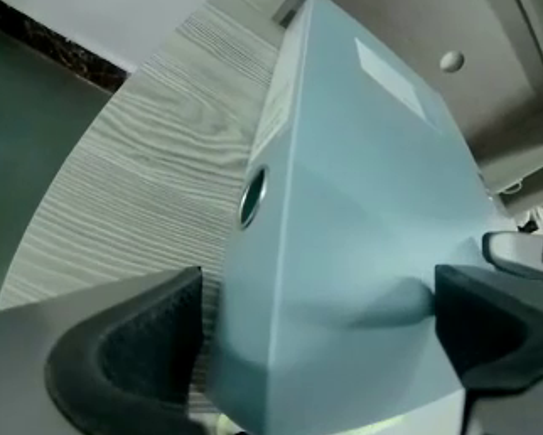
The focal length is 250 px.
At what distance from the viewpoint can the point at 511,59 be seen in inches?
11.32

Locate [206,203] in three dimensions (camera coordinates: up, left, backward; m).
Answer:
(0.007, 0.034, -0.138)

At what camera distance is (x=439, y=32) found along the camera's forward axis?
11.36 inches

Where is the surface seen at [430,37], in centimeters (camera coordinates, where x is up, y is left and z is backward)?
(29.5, -26.4, -30.1)

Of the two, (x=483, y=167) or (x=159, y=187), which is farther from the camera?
(x=483, y=167)

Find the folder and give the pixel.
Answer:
[344,187]

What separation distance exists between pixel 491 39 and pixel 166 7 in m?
0.601

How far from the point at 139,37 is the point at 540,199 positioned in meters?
1.144

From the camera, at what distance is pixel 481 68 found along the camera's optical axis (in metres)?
0.325

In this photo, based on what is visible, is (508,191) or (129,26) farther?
(508,191)

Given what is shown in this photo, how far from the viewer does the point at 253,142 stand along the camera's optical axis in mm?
167

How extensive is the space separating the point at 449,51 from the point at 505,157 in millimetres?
344

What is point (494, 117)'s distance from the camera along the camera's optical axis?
42.3 centimetres

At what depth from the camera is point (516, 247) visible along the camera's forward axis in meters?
0.119

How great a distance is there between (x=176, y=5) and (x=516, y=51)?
65.2cm

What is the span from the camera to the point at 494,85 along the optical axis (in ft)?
1.144

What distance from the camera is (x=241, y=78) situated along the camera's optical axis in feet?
0.592

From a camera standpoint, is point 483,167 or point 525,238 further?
point 483,167
